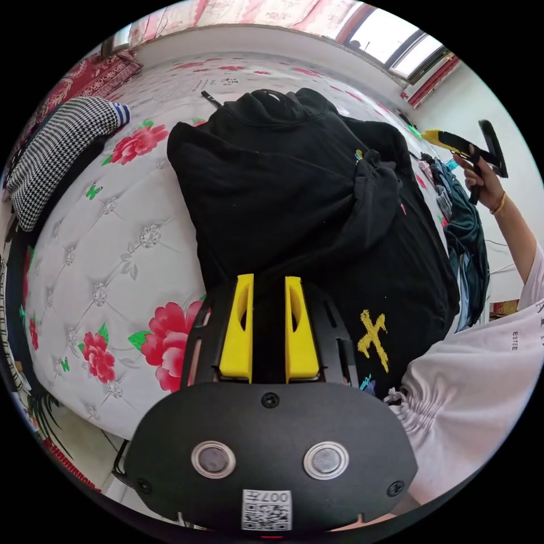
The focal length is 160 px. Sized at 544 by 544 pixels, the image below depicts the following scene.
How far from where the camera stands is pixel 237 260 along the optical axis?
0.20 m

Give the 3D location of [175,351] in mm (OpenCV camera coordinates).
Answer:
(-132, 99, 175)

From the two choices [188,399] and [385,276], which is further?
[385,276]

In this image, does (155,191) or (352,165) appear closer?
(155,191)

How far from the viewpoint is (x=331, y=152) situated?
0.26m

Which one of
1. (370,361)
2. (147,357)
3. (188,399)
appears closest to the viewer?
(188,399)

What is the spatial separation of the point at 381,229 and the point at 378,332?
0.18 metres

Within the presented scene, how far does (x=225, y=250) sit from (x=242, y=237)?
2.7 centimetres

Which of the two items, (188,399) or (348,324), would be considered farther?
(348,324)

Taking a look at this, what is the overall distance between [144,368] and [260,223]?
0.26 m

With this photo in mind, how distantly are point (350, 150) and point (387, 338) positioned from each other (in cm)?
42.5

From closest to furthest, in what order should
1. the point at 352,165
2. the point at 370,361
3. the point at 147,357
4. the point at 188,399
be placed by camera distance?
the point at 188,399, the point at 147,357, the point at 370,361, the point at 352,165

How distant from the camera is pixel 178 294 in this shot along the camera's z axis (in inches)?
7.42

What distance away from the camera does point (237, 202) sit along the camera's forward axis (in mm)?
194

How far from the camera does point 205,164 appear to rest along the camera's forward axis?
18.8 cm

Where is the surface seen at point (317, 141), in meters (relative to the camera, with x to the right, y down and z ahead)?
(0.090, -0.283, 0.257)

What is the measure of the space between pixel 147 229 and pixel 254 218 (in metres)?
0.17

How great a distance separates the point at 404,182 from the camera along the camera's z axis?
346mm

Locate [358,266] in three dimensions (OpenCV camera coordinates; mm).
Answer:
(136, -17, 234)

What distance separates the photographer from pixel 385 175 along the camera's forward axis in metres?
0.27

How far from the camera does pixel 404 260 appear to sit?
0.27m

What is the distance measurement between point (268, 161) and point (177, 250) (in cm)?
19.5

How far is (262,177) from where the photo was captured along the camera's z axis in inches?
8.02
